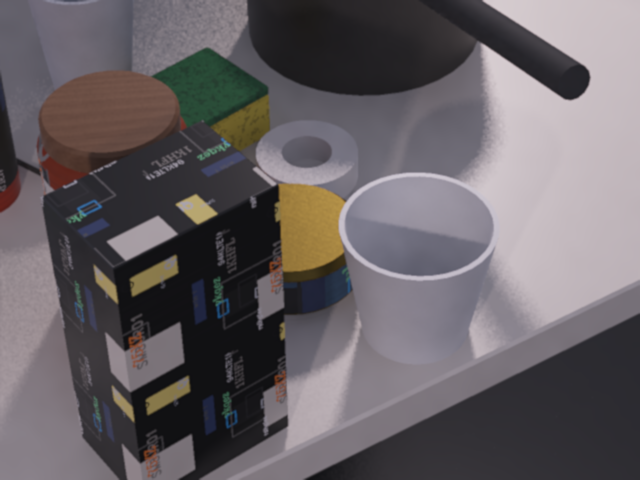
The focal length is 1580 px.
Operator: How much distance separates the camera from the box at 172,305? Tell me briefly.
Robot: Roughly 734 mm from the viewpoint.
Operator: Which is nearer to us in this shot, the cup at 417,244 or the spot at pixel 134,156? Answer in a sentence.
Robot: The spot at pixel 134,156 is nearer the lens.
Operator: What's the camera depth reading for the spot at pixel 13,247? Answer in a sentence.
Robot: It's 961 mm away.
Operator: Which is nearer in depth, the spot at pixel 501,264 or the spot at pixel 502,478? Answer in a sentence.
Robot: The spot at pixel 501,264 is nearer.
